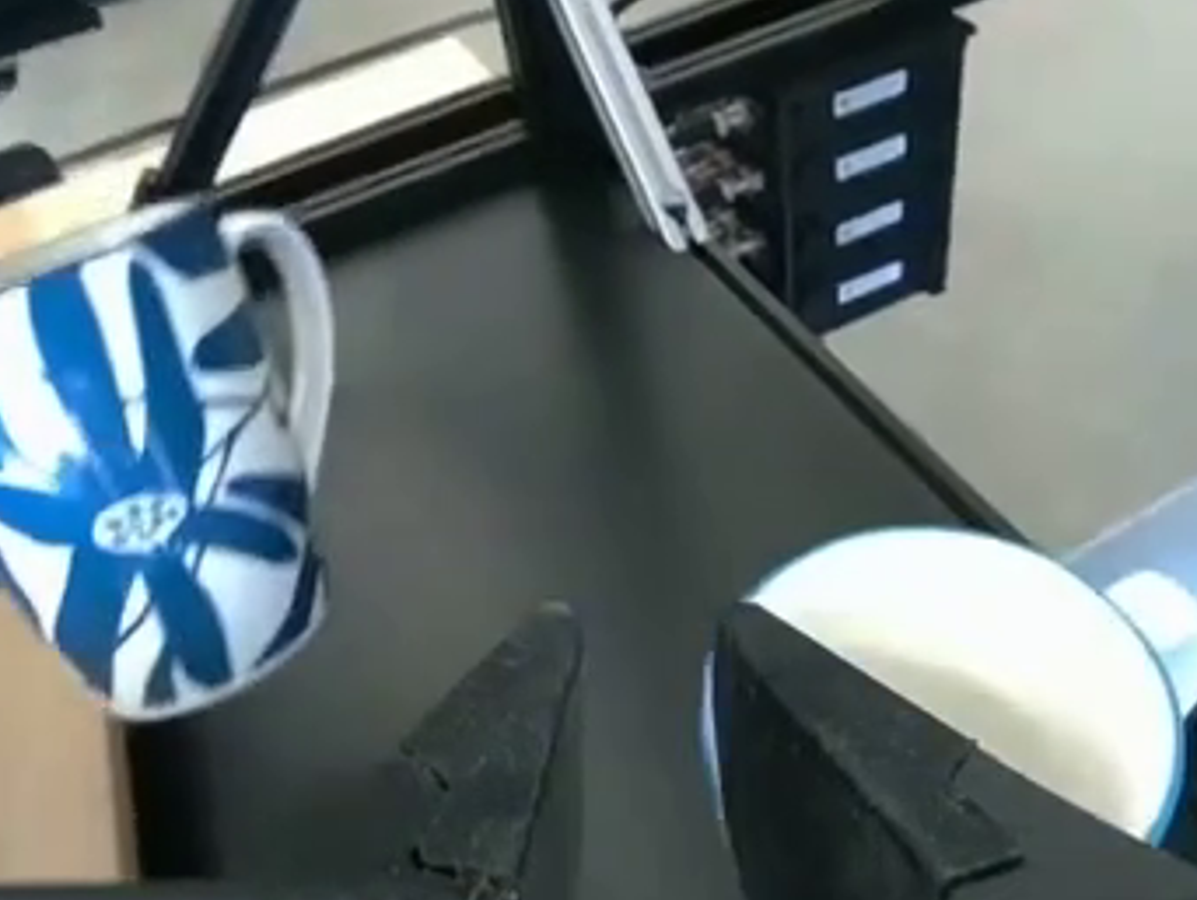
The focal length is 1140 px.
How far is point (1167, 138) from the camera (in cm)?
190.3
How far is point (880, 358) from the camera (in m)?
1.647
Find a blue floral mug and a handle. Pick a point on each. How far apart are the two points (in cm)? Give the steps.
Blue floral mug: at (120, 481), depth ≈ 24.5 cm
Handle: at (1153, 600), depth ≈ 22.1 cm
Offset in the image plane ≈ 21.2 cm
Depth offset = 24.5 - 22.1 = 2.4 cm
Total distance = √(offset in the image plane² + depth offset²) = √(21.2² + 2.4²) = 21.3 cm
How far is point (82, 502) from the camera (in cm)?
24.3
